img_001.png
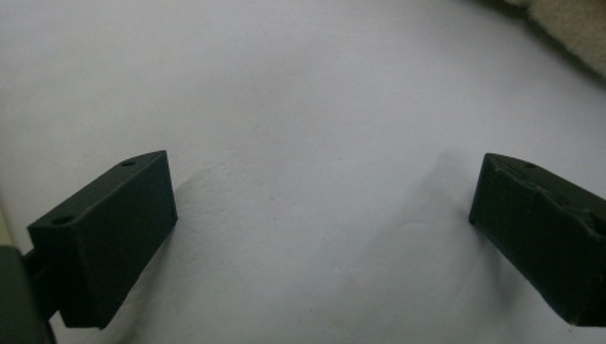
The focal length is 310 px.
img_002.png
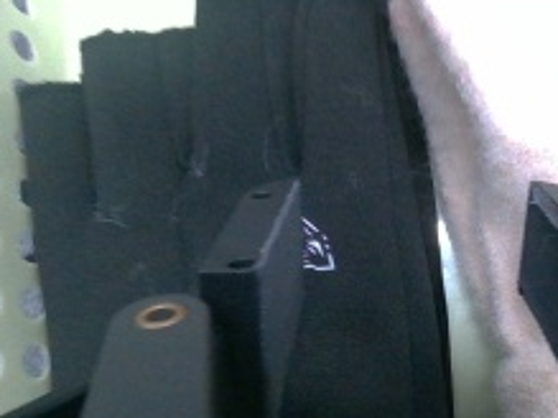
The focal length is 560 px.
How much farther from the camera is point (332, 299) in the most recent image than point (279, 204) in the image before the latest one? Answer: 2.7cm.
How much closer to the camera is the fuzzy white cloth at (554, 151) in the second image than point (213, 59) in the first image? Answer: 2.1cm.
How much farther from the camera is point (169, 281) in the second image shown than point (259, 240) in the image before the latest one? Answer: 4.1cm.
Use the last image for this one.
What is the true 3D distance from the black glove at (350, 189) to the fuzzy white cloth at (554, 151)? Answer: Around 4.6cm.
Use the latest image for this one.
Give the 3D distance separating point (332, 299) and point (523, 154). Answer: Around 5.2cm.
